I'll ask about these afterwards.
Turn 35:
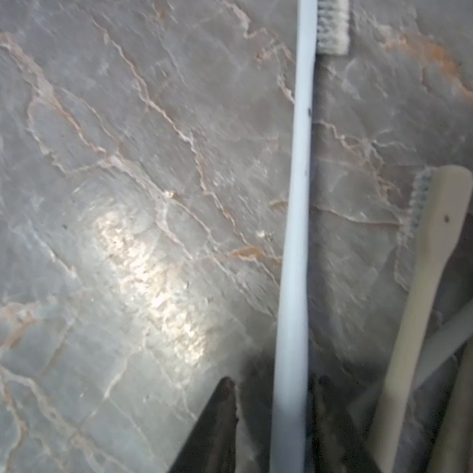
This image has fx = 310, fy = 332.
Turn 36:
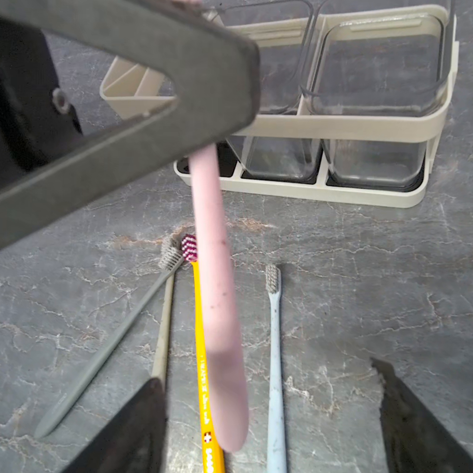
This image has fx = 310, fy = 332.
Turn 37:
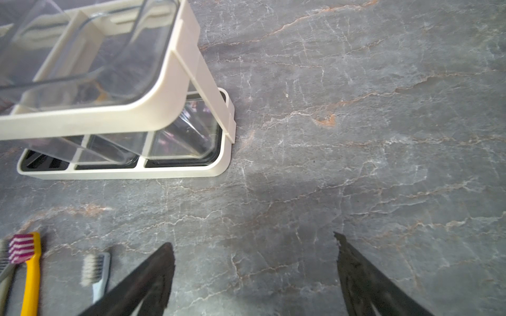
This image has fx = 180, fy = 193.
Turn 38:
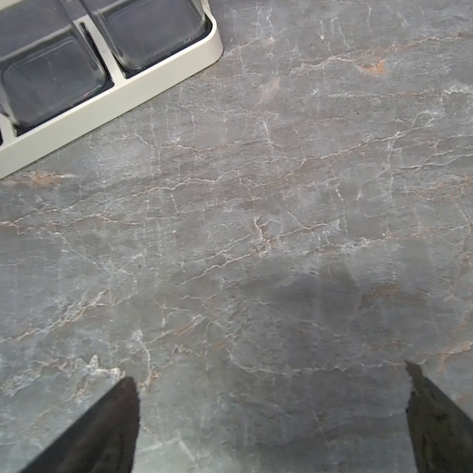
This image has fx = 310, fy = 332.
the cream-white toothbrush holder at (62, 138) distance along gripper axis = 15 cm
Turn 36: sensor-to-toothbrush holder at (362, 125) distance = 17 cm
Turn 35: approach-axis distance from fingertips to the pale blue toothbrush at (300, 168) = 3 cm
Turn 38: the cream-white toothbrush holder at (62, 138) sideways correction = left: 15 cm
